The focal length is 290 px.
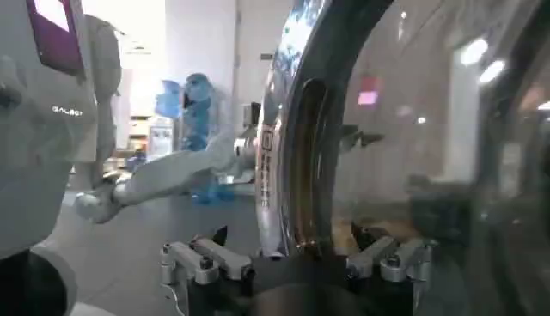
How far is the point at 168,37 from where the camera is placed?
2929 mm

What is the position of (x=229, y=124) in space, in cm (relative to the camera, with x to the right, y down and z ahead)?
(-50.7, -41.1, 297.1)

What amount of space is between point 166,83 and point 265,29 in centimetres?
114.7

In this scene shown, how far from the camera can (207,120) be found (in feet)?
9.138

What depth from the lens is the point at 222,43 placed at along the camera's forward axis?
115.12 inches

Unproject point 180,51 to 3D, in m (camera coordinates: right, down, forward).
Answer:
(-1.020, -1.156, 2.934)

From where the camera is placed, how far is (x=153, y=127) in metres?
2.694

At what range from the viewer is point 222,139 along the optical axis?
0.551m

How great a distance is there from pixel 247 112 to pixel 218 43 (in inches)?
106.94

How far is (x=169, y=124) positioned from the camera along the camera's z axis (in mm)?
2709

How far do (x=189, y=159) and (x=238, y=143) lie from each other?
0.390ft

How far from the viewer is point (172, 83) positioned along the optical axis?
2745 mm

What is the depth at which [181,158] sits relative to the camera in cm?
58.1

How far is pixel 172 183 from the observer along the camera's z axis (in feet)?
1.926

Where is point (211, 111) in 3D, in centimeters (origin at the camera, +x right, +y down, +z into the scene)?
(-67.0, -52.6, 286.0)

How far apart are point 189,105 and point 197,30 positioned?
81.9 cm
